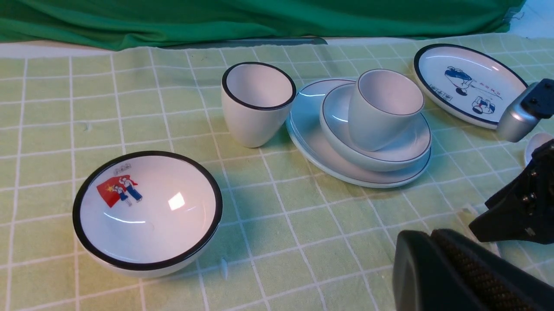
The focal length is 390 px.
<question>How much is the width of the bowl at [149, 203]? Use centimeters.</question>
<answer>11.2 centimetres</answer>
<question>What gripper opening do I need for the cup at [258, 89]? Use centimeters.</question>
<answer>7.1 centimetres</answer>
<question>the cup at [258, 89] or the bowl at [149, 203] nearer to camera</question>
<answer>the bowl</answer>
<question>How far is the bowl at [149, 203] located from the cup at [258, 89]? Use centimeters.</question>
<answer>17.1 centimetres</answer>
